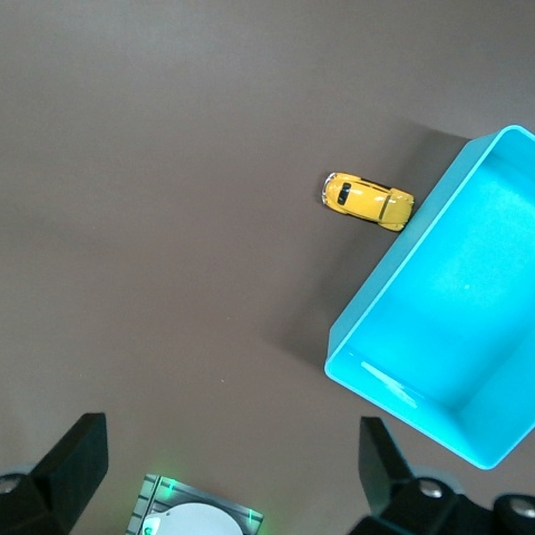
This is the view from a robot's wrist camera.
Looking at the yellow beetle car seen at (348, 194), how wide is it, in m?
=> around 0.041 metres
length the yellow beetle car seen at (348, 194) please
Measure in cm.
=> around 10.8 centimetres
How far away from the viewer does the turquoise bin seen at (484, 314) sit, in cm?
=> around 56.1 centimetres
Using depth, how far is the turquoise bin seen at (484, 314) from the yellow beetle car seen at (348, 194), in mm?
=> around 245 millimetres
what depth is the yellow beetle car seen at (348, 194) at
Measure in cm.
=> around 50.6 centimetres
